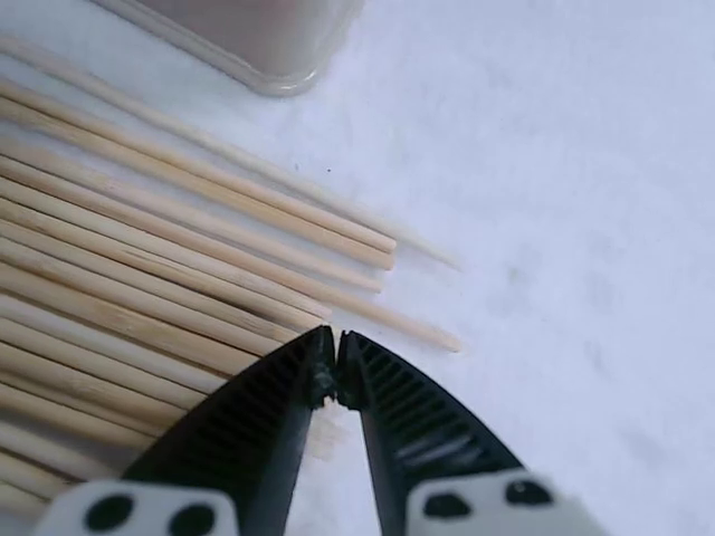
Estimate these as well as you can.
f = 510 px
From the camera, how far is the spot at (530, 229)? 8.1 inches
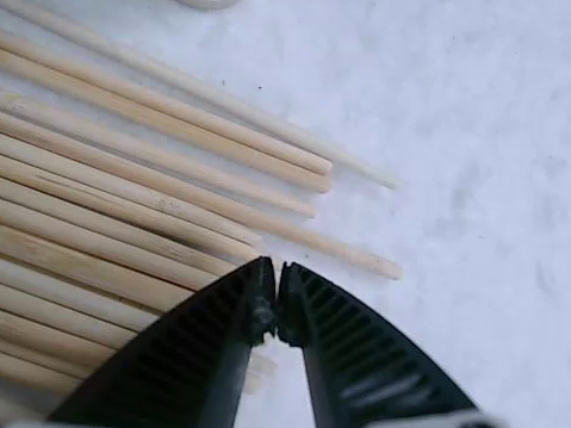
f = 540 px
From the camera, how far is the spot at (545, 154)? 8.3 inches
